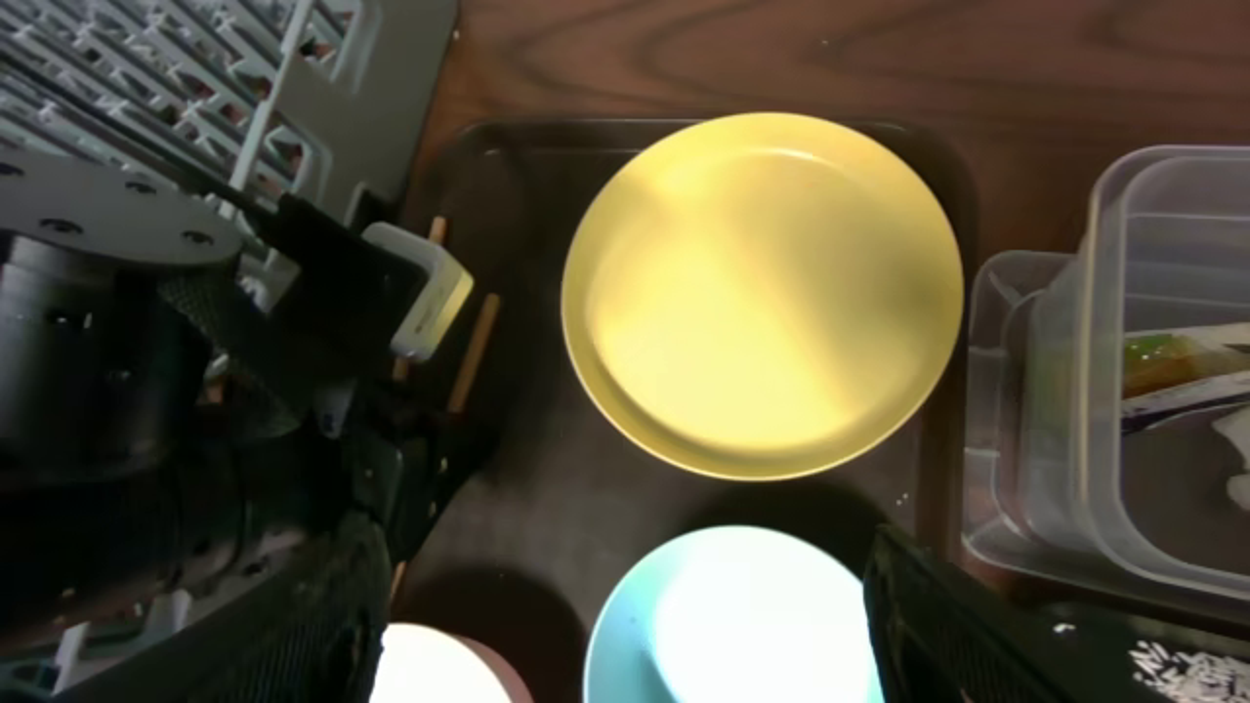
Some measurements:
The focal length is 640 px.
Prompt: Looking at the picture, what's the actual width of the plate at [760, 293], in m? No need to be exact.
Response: About 0.19 meters

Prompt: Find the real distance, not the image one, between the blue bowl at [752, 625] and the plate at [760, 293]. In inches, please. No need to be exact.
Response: About 6 inches

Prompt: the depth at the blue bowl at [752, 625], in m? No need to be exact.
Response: About 0.27 meters

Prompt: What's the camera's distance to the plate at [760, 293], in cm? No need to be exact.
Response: About 31 centimeters

